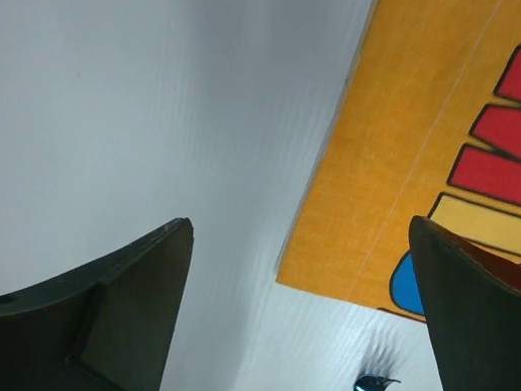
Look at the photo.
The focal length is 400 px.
<question>Euclidean distance, fingertips → the glossy blue spoon in cm?</question>
<answer>21 cm</answer>
